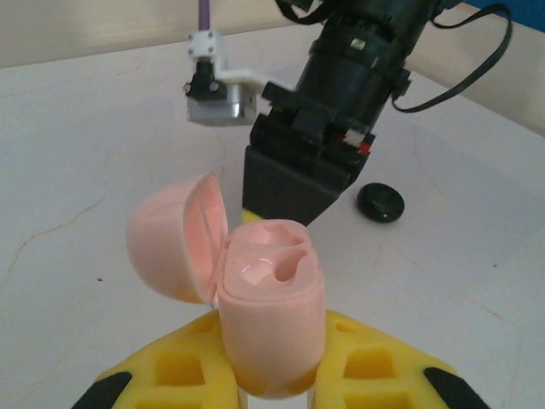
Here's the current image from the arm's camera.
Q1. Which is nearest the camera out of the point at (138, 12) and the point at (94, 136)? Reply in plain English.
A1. Closer: the point at (94, 136)

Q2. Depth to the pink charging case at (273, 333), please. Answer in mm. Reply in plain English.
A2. Estimated at 60 mm.

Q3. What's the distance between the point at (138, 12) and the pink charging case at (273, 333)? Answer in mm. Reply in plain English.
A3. Roughly 617 mm.

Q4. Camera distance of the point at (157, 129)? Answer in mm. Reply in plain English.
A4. It's about 407 mm away.

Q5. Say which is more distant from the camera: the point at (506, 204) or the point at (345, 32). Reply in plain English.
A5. The point at (506, 204) is further away.

